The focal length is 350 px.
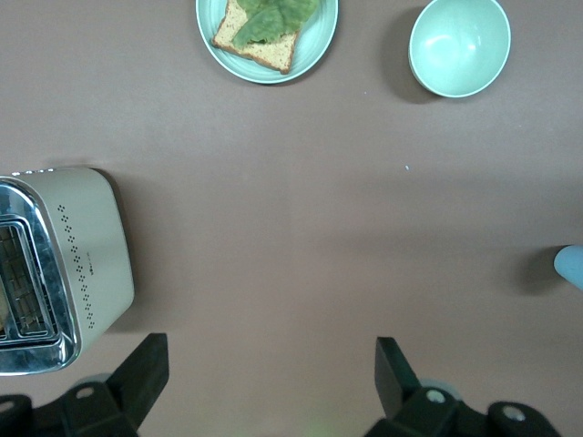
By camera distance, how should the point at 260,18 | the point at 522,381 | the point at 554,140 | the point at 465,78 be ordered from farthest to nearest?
the point at 522,381, the point at 554,140, the point at 465,78, the point at 260,18

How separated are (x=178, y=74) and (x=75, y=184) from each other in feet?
0.718

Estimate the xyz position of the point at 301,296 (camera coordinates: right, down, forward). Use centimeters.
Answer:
(1.3, 12.7, 60.7)

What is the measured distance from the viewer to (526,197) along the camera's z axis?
566mm

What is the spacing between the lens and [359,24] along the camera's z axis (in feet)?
1.685

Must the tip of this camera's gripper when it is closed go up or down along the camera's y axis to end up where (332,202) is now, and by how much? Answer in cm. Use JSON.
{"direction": "up", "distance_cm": 9.4}

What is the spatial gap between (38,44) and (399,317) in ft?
2.348

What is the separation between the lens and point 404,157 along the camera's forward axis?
0.555 meters

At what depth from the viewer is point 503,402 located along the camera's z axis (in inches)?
3.90

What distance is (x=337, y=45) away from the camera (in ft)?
1.706

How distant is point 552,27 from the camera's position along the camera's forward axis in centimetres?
51.2

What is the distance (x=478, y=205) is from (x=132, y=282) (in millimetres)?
583

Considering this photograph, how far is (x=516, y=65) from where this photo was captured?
52.3 centimetres

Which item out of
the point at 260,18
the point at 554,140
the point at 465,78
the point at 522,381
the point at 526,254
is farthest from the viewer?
the point at 522,381

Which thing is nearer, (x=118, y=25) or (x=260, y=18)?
(x=260, y=18)

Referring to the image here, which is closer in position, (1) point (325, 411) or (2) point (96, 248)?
(2) point (96, 248)

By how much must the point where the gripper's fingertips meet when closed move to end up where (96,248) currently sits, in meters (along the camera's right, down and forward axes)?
(-0.264, -0.027, 0.321)

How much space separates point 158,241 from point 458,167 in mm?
502

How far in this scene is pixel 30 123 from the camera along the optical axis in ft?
1.793

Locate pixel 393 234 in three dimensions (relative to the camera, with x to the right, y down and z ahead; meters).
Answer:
(0.163, 0.020, 0.582)

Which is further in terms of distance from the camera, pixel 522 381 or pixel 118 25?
pixel 522 381

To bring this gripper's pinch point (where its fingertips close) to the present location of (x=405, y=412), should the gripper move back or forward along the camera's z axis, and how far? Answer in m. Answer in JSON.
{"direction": "back", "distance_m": 0.068}

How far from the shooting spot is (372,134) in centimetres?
54.7

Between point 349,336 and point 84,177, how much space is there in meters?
0.494

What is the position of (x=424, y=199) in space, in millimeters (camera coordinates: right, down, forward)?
(209, -37, 569)

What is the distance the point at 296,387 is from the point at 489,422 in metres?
0.606

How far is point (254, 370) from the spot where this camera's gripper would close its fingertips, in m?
0.522
